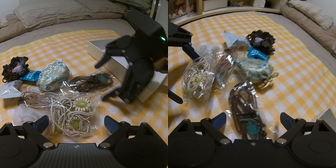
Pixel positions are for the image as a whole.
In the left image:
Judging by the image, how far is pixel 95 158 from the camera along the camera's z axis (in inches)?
1.73

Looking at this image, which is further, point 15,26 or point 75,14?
point 75,14

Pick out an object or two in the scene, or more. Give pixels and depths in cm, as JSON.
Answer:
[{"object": "white packet", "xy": [9, 88], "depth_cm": 16.8}, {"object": "blue floral pouch", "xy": [53, 75], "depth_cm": 21.0}, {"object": "yellow checked cloth", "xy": [63, 45], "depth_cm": 40.0}, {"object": "blue packet", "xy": [31, 76], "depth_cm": 22.8}, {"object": "white box", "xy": [115, 62], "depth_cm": 25.9}]

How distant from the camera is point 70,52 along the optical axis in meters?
0.358

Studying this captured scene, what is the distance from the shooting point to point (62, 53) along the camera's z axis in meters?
0.353

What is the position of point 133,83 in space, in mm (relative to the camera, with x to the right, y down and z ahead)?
(88, -4, 157)

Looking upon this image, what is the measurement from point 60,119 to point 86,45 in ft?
1.187

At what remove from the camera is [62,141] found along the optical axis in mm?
143

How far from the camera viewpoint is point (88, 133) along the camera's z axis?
15.4 centimetres

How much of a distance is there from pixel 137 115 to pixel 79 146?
19.8 centimetres

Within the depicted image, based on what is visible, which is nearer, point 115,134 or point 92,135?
point 115,134

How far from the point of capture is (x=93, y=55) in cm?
33.5

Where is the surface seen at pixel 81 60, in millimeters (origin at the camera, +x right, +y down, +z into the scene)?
(-9, -83, 330)

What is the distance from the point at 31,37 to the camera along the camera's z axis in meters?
0.476

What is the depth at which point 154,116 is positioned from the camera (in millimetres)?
200

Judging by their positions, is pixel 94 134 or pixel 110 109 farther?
pixel 110 109

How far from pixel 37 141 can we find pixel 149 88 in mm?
242

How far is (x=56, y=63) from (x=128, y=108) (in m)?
0.207
